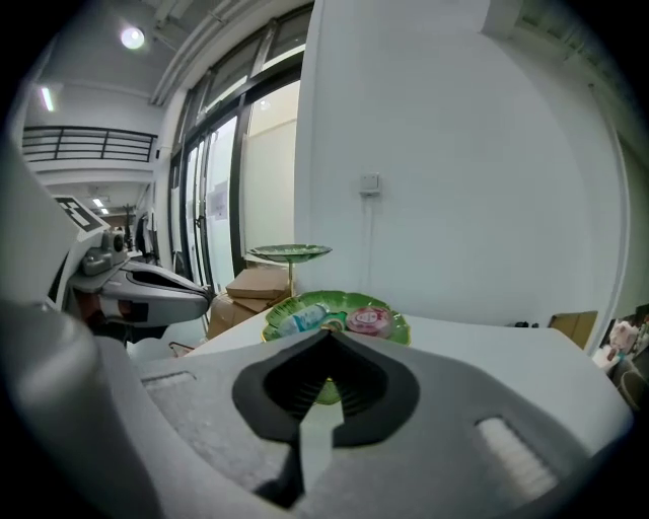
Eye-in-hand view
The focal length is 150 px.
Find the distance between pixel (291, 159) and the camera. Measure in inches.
Somewhere near 41.4 inches.
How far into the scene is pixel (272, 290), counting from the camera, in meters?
Somewhere near 0.639 meters.
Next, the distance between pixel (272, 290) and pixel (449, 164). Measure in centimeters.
That's roughly 89.9 centimeters.
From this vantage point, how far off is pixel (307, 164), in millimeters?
Looks like 659 millimeters.
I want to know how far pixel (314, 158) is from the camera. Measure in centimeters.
It's roughly 65.5 centimeters from the lens.
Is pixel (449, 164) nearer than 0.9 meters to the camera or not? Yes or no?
Yes.
